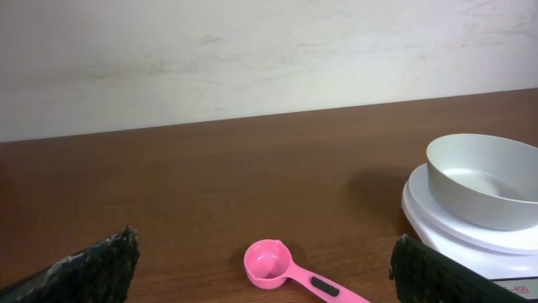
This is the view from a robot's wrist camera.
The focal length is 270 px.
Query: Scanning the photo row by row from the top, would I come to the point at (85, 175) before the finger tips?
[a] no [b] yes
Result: b
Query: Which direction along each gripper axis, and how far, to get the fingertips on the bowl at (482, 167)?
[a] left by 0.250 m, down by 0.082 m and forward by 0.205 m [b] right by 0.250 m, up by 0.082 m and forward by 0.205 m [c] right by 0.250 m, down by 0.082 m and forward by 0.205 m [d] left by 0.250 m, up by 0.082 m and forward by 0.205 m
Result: c
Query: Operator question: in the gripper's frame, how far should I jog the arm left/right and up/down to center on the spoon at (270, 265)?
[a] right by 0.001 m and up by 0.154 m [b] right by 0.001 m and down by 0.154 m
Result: b
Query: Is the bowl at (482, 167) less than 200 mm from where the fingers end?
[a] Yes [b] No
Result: b
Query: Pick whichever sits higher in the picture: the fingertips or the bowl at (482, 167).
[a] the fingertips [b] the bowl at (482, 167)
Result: b
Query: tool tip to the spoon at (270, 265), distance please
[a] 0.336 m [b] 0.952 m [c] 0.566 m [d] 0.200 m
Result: d
